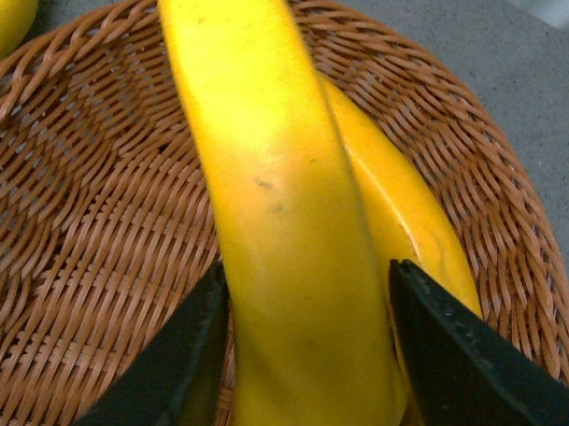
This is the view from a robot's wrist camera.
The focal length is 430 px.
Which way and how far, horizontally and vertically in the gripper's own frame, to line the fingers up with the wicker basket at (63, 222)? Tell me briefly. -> Go 9.7 cm left and 4.6 cm down.
